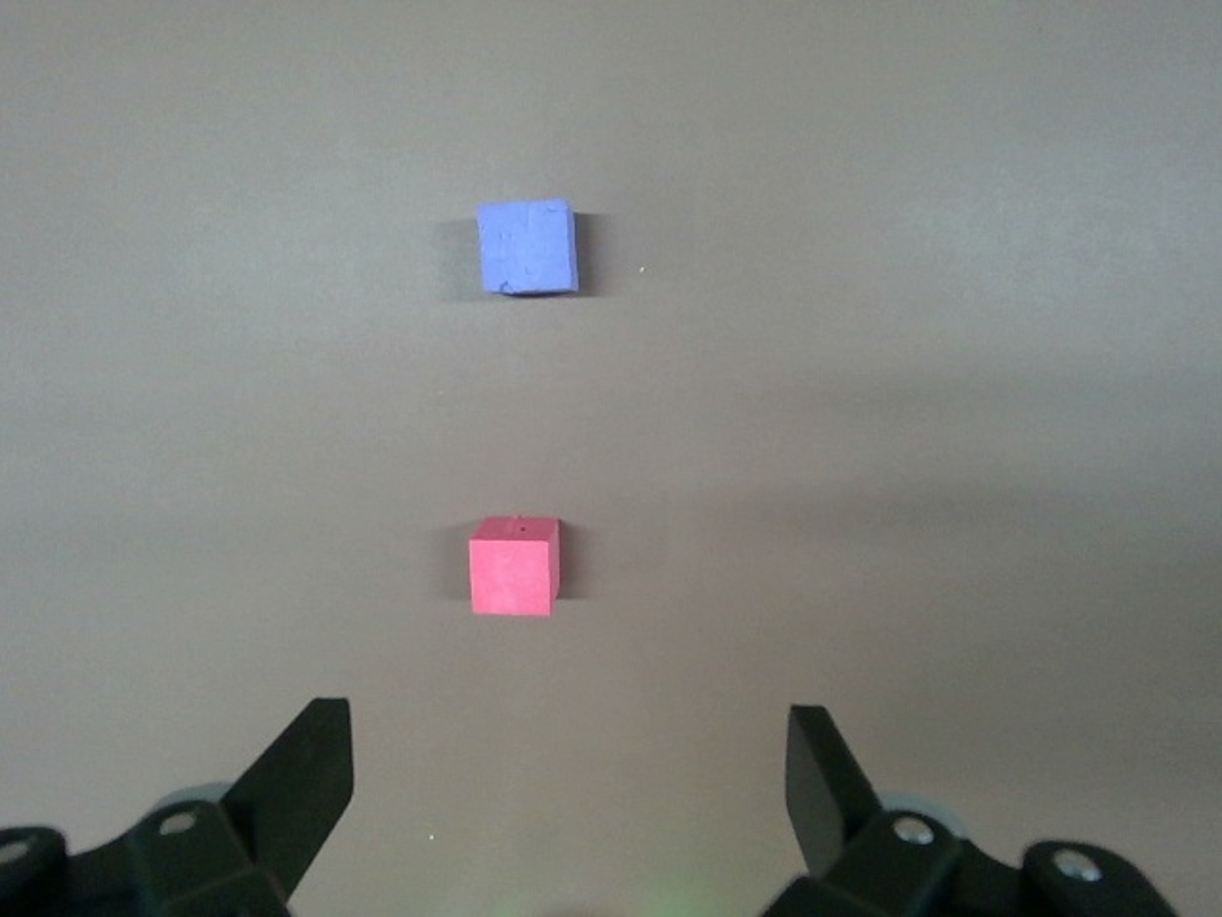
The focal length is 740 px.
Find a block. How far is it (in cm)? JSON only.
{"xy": [527, 237], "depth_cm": 50.2}
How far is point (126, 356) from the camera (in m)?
0.586
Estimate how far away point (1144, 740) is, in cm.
61.8
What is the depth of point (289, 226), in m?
0.561
